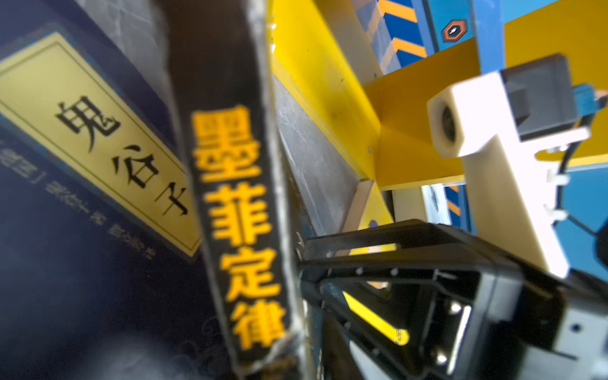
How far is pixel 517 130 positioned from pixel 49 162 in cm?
17.9

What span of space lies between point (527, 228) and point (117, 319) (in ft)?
0.553

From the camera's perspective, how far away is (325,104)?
241 mm

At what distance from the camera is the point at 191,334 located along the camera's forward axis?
0.108m

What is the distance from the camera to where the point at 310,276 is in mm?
117

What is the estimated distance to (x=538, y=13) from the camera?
0.295 metres

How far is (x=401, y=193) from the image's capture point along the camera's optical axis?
1.210 ft

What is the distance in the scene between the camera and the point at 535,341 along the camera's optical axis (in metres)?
0.085

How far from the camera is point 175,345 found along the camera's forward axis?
4.06 inches

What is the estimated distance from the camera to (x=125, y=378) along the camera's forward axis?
88 mm

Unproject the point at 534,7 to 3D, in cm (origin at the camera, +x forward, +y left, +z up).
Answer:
(45.2, -41.5, 30.8)

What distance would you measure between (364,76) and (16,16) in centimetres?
32.7

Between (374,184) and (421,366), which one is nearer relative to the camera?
(421,366)

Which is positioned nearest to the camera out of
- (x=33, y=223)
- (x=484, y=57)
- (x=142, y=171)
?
(x=33, y=223)

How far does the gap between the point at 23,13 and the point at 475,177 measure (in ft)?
0.635

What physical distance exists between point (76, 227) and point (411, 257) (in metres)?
0.131

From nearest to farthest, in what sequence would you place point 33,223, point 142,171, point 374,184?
point 33,223
point 142,171
point 374,184

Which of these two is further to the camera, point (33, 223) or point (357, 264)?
point (357, 264)

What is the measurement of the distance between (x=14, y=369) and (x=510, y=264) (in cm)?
17.5

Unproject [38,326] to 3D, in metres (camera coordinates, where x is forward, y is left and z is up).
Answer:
(0.073, 0.087, -0.042)

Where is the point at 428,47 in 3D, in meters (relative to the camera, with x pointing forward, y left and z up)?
(0.541, -0.274, 0.294)

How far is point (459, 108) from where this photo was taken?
11.0 cm

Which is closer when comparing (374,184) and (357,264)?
(357,264)
